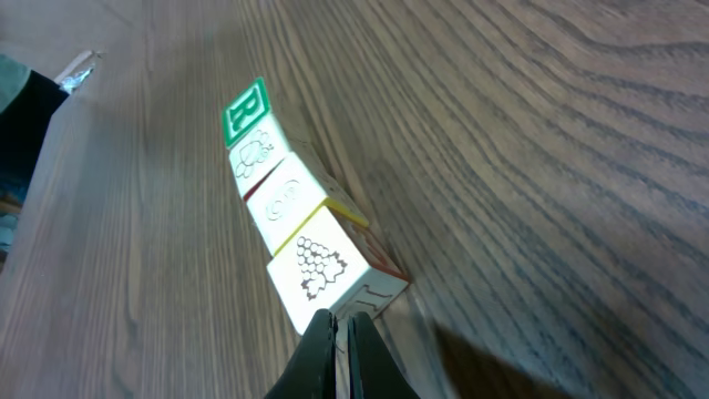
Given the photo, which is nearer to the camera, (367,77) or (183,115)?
(367,77)

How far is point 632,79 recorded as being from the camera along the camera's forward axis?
0.365 feet

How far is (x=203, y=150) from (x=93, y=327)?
0.456ft

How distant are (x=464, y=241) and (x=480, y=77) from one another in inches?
2.67

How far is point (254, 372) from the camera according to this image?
0.148 metres

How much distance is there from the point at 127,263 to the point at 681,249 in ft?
0.934

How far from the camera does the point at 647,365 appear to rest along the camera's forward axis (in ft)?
0.278

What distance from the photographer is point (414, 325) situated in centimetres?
11.9

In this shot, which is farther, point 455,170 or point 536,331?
point 455,170

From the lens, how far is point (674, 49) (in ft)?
0.354

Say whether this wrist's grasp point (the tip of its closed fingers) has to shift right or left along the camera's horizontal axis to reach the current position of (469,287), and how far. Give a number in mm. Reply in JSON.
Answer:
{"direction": "right", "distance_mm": 38}

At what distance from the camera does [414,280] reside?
12.5cm

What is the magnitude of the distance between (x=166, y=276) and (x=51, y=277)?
0.184m

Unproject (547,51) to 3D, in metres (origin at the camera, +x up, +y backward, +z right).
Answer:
(0.054, -0.131, 0.072)

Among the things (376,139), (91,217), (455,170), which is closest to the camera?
(455,170)

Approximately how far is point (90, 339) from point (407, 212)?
0.234 metres

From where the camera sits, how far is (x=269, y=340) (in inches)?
5.92

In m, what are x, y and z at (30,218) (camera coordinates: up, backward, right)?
(-0.024, -0.414, -0.374)

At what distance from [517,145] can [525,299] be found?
52mm

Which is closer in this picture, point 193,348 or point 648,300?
point 648,300

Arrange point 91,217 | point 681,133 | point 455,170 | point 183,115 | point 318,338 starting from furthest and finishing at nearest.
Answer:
point 91,217 → point 183,115 → point 455,170 → point 681,133 → point 318,338

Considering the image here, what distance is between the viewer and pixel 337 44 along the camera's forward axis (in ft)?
0.672

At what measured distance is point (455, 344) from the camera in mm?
110

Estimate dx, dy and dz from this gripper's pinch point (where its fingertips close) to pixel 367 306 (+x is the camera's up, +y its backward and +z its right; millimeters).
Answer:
(-1, -23, 5)

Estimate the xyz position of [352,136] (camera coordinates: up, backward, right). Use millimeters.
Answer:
(29, -169, 1)

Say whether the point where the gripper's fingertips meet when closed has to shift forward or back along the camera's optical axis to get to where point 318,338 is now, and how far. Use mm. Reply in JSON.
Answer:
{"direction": "back", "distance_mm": 18}

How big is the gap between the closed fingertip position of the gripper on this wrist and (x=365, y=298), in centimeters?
1.9
